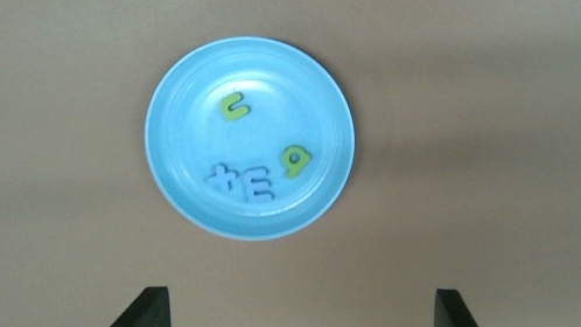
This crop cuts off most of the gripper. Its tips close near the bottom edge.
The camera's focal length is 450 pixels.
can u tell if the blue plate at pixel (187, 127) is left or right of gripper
left

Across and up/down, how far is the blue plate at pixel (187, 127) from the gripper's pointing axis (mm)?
left 132mm, then up 53mm

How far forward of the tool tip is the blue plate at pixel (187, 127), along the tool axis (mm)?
289mm

